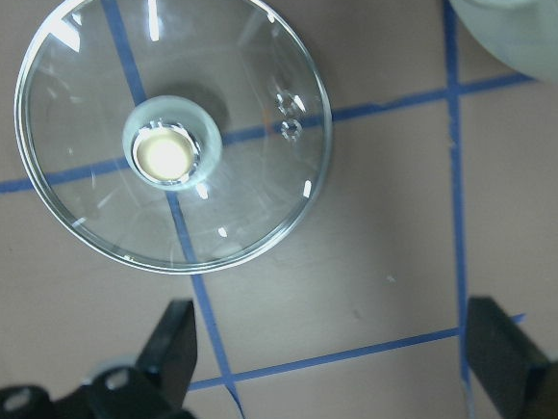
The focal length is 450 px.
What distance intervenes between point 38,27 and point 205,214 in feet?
0.589

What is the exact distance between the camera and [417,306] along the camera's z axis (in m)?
0.420

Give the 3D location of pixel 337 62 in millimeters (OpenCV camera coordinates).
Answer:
(44, -111, 335)

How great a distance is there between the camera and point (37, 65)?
0.328 meters

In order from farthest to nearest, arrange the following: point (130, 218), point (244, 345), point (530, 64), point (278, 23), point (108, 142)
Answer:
point (244, 345) → point (130, 218) → point (108, 142) → point (278, 23) → point (530, 64)

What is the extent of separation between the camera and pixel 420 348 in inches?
17.26

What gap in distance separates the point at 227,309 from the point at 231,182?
0.400ft

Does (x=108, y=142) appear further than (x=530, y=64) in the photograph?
Yes

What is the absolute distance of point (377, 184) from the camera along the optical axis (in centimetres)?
37.2

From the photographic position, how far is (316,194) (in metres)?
0.372

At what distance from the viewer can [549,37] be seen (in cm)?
22.1

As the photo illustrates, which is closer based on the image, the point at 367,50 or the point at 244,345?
the point at 367,50

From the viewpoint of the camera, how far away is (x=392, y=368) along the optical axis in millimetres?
447

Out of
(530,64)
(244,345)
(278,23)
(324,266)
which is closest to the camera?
(530,64)

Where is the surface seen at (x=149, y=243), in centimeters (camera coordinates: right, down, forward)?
(-10.9, 2.8, 38.5)

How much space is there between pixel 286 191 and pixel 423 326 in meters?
0.192

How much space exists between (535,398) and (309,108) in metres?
0.283

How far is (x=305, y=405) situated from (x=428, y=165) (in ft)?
0.885

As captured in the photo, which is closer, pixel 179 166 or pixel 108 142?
pixel 179 166

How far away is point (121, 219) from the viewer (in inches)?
14.79

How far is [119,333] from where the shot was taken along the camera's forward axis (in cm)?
41.8

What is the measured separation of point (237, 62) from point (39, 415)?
0.928 ft

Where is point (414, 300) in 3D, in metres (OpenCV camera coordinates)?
(0.126, 0.084, 0.417)
